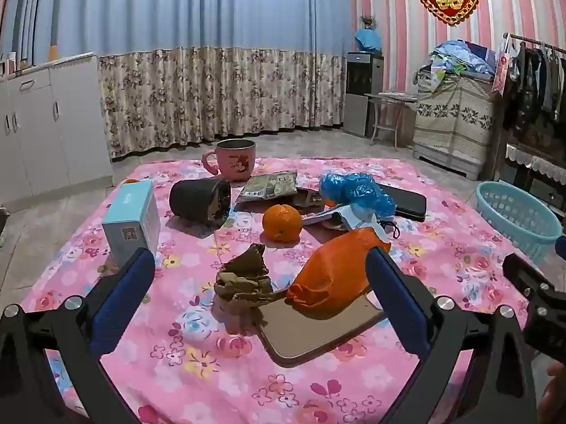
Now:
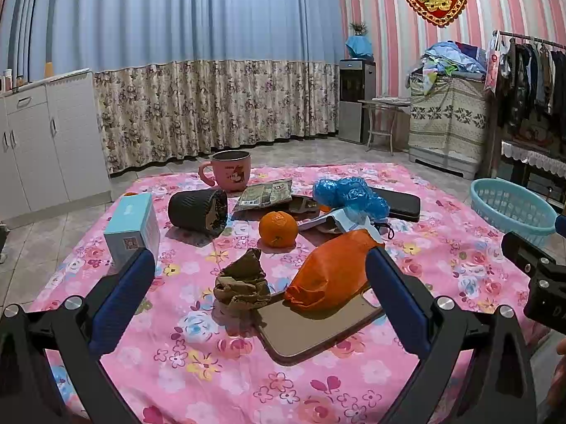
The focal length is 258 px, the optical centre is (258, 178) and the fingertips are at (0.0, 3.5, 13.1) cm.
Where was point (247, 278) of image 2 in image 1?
[249, 273]
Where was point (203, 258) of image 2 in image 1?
[204, 250]
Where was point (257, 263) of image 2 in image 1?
[260, 259]
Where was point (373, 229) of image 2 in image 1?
[379, 227]
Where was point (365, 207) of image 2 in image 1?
[372, 204]
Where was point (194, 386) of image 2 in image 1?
[192, 385]
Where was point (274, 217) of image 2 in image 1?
[278, 210]
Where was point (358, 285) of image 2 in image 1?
[362, 286]
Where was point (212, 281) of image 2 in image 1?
[212, 275]
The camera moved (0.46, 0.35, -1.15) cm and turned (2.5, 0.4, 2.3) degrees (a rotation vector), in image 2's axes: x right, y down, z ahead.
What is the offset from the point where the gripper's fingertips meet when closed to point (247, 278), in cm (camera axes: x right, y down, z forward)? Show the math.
Same point in image 1: (249, 273)
Lens distortion: small
Without the rotation = (249, 273) rotated by (-2.5, -0.4, -2.3) degrees = (251, 286)
Disparity in y = 286 - 278 = 8 px, too small to triangulate
Depth by eye ~ 24.3 cm
Right of the camera ~ -1.1 cm
Down from the camera ~ 10.0 cm
From the fingertips = (right, down, depth) - fingertips = (-1.1, 10.0, 24.3) - (0.0, 3.5, 13.1) = (-1.1, 6.5, 11.2) cm
Between the fingers? no
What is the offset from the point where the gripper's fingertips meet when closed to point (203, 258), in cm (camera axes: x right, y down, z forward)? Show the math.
Same point in image 1: (204, 250)
Lens distortion: small
Without the rotation = (204, 250) rotated by (-2.5, -0.4, -2.3) degrees = (205, 265)
Disparity in y = 265 - 258 = 7 px, too small to triangulate
Depth by eye ~ 31.6 cm
Right of the camera ~ -7.1 cm
Down from the camera ~ 10.4 cm
From the fingertips = (right, down, depth) - fingertips = (-7.1, 10.4, 31.6) - (0.0, 3.5, 13.1) = (-7.1, 6.9, 18.5) cm
Between the fingers? no
